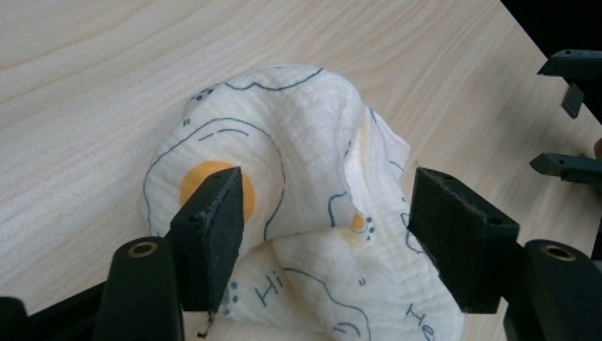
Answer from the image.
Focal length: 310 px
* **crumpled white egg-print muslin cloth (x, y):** x=305, y=213
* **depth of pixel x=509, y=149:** 10.7 inches.
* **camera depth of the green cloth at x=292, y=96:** Not found.
